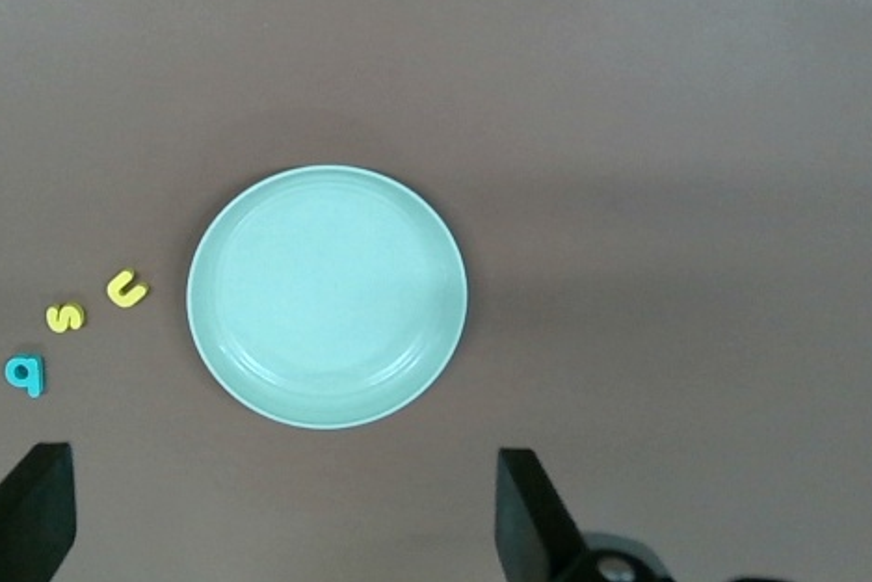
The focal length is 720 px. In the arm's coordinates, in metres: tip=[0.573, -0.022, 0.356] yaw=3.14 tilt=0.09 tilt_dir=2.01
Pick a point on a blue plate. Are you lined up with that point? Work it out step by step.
Blue plate: pixel (328, 277)
Where the gripper would land: (298, 187)
Offset right in the picture: about 0.020 m
Offset up in the picture: about -0.068 m
Picture right, in the arm's axes = (cos(yaw), sin(yaw)) = (cos(3.14), sin(3.14)) = (-1.000, 0.002)
Picture up, in the arm's axes = (-sin(yaw), cos(yaw)) = (-0.002, -1.000)
Move = offset right * picture right + offset up * picture up = 0.020 * (-1.000, 0.002) + (-0.068) * (-0.002, -1.000) = (-0.020, 0.068) m
Target = tip + move = (0.573, -0.022) + (-0.020, 0.068) = (0.553, 0.046) m
Length of the move = sqrt((-0.020)^2 + 0.068^2) = 0.071 m
Lined up (within 0.02 m)? 0.071 >= 0.02, so no
